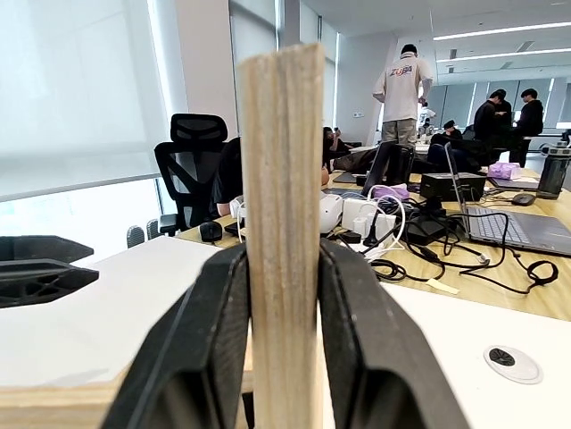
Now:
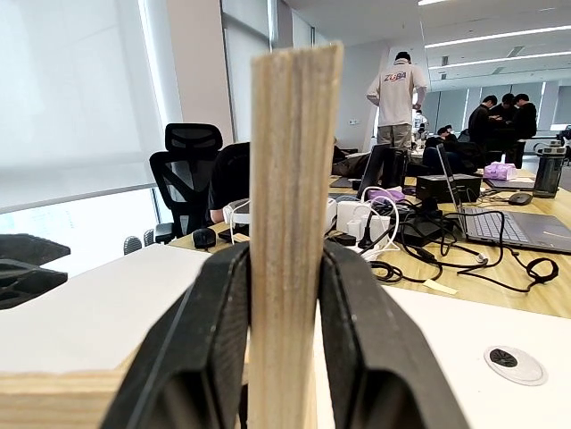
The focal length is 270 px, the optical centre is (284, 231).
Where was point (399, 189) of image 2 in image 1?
[404, 186]
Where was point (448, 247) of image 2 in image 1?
[451, 246]
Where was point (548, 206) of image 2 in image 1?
[550, 208]
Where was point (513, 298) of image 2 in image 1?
[513, 299]
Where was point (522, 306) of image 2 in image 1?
[521, 307]
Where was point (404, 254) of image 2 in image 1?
[408, 253]
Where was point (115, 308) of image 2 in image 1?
[128, 300]
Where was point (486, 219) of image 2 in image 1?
[489, 220]
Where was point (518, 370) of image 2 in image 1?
[516, 369]
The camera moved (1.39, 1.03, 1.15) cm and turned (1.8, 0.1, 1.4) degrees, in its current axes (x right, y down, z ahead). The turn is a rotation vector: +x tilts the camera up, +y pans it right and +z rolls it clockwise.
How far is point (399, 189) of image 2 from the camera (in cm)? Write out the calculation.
In image 1: (404, 186)
Lens distortion: small
Corrected for the turn = (404, 186) rotated by (-1.8, -0.1, -1.4) degrees = (402, 192)
Disparity in x = 402 - 399 = 3 px, too small to triangulate
Depth ≈ 104.4 cm
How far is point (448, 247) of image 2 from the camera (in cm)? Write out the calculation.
In image 1: (451, 246)
Lens distortion: small
Corrected for the turn = (451, 246) rotated by (-1.8, -0.1, -1.4) degrees = (451, 250)
Disparity in x = 451 - 448 = 3 px, too small to triangulate
Depth ≈ 62.8 cm
